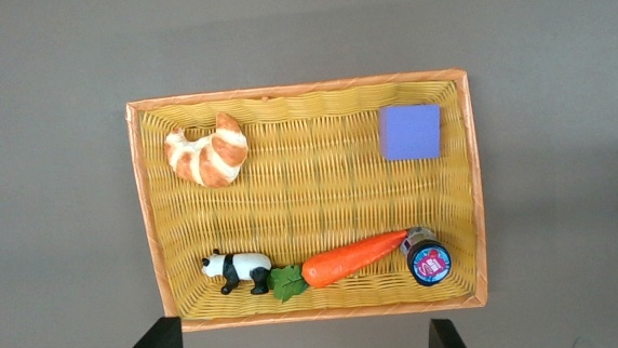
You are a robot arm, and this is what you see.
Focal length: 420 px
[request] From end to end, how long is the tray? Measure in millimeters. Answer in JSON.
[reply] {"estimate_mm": 395}
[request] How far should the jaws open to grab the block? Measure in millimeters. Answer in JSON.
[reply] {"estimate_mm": 69}
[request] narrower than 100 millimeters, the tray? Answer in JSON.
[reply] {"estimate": false}
